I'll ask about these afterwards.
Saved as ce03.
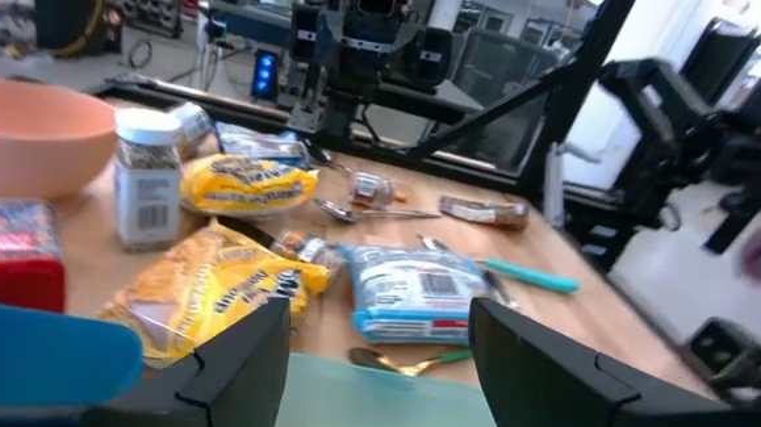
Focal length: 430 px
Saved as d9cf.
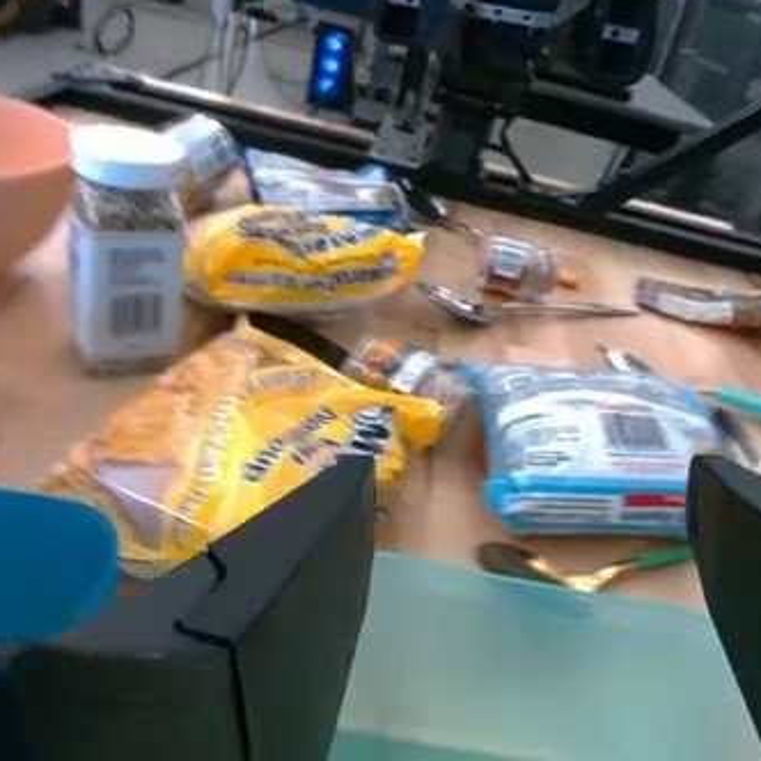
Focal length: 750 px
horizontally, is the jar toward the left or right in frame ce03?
Left.
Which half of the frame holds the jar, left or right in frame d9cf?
Left.
